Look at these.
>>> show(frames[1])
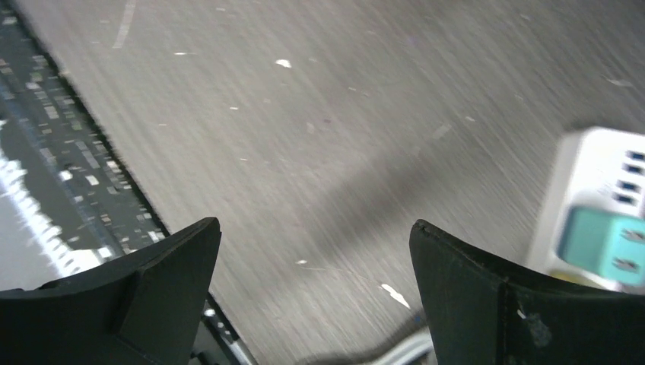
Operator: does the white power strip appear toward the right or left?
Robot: right
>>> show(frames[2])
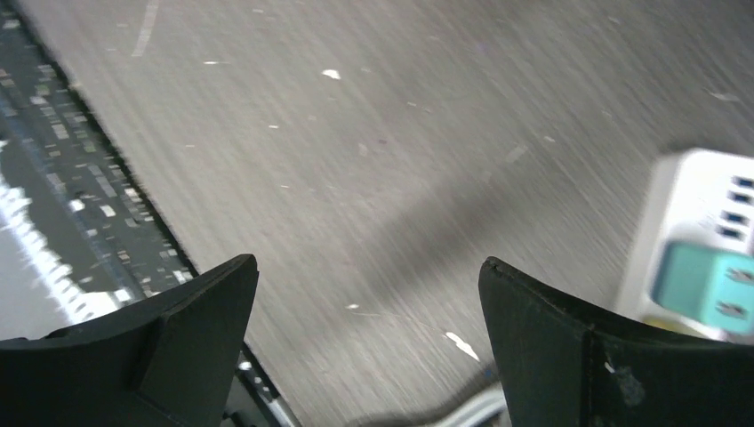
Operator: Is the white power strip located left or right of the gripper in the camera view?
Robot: right
